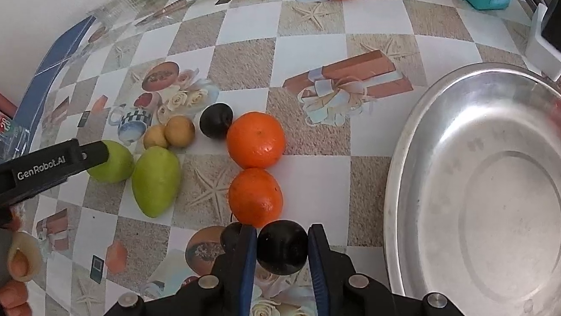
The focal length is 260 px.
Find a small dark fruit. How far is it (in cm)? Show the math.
Position in the image: (217, 118)
Opposite edges: (208, 137), (223, 103)
Apparent span = √((223 - 208)² + (137 - 103)²) = 37 px
Physical span ≈ 2.8 cm
Depth = focal length × physical span / apparent span = 260 × 2.8 / 37 = 19.7 cm
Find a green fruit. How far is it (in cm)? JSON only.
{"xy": [157, 168], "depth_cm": 17.5}
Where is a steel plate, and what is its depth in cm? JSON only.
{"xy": [502, 215], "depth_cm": 13.3}
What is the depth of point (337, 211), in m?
0.166
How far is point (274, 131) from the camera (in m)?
0.168
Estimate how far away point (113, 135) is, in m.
0.246
